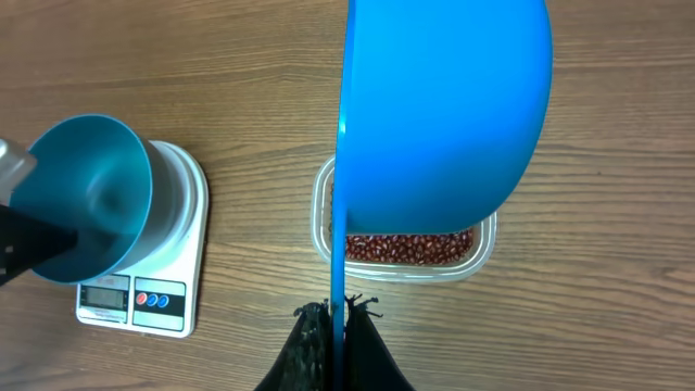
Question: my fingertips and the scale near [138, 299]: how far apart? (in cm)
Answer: 39.6 cm in a straight line.

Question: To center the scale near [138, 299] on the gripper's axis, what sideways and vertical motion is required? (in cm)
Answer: Shift 23.8 cm left and 20.5 cm down.

